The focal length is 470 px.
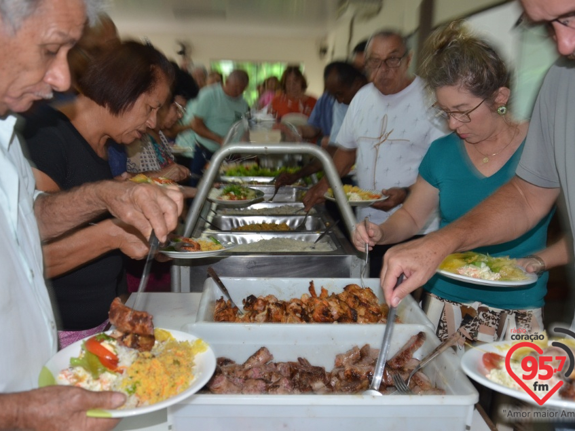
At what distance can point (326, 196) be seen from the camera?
9.93 feet

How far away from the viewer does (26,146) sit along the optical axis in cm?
155

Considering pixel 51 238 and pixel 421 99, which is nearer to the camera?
pixel 51 238

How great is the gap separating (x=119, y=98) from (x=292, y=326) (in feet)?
3.71

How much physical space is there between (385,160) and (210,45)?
38.3 ft

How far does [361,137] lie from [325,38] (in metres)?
11.3

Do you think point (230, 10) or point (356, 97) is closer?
point (356, 97)

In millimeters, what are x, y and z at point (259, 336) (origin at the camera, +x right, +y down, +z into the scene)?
(-84, 362, 1396)

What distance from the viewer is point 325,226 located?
2.96 metres

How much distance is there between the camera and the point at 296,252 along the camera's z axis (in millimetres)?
2243

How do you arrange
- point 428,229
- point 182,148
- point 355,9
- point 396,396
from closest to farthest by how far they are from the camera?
point 396,396, point 428,229, point 182,148, point 355,9

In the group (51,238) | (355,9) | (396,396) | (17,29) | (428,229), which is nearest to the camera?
(17,29)

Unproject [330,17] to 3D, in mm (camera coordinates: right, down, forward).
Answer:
(1031, -4770, 11294)

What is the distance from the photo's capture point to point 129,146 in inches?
123

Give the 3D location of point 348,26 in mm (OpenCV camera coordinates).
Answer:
(1422, -4415, 10911)

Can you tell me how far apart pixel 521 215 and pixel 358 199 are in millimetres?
1364

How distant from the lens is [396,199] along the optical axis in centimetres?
285

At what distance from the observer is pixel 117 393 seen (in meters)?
0.84

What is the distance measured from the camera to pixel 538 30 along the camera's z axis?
317 centimetres

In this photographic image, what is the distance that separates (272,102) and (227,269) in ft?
18.0

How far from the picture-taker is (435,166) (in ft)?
6.74

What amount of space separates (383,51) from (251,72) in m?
11.7

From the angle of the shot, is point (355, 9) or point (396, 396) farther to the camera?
point (355, 9)
